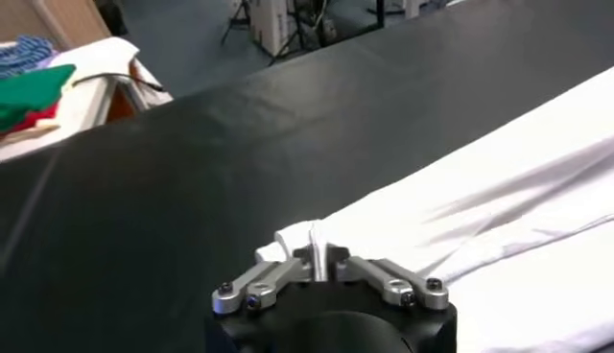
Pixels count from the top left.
The nearer to the camera, of the spot at pixel x=356, y=117 and the T-shirt @ x=518, y=193, is the T-shirt @ x=518, y=193.
